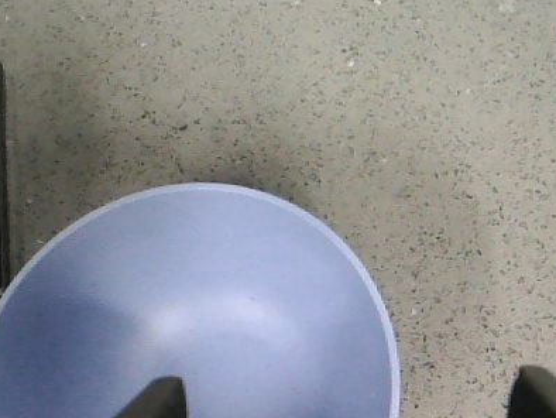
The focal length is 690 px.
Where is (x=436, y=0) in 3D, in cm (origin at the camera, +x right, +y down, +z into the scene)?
(8.8, -11.5, 38.0)

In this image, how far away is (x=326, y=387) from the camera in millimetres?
288

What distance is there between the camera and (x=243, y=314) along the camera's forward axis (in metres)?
0.32

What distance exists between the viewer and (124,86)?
38.5 cm

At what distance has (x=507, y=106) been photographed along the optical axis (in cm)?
34.7

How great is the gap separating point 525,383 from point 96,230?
20.3 centimetres

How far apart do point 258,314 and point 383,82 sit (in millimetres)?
140

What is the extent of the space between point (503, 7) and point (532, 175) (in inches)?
4.02

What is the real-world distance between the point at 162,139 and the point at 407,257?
14.1 cm

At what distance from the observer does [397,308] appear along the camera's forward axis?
314mm

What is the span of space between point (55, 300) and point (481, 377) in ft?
0.59

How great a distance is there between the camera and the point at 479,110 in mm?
348

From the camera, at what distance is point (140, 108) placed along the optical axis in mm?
378

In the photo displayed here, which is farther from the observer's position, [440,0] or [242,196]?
[440,0]

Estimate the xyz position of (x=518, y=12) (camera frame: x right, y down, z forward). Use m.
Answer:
(0.130, -0.107, 0.369)

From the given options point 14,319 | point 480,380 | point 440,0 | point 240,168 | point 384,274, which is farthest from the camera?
point 440,0

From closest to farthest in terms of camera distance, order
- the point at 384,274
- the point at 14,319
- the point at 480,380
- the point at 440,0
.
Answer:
the point at 14,319 → the point at 480,380 → the point at 384,274 → the point at 440,0

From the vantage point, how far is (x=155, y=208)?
0.910ft

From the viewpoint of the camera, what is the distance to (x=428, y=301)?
1.028ft

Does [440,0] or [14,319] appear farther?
[440,0]

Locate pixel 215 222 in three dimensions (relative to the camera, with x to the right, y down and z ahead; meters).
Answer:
(-0.026, 0.006, 0.288)

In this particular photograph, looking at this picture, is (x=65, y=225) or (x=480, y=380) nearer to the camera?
(x=480, y=380)

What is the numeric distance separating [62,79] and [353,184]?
0.17 meters
